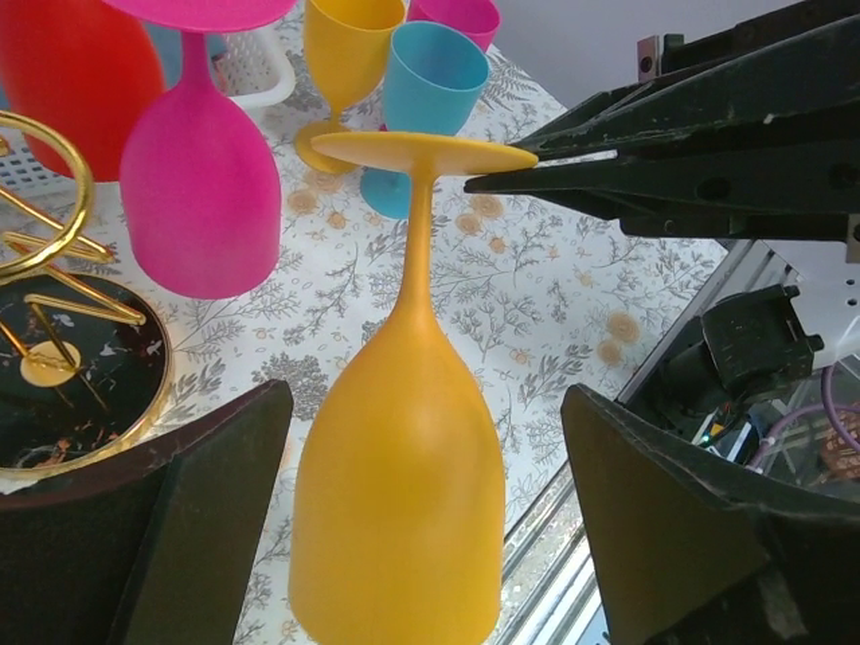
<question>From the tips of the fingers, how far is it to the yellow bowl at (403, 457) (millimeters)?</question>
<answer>25</answer>
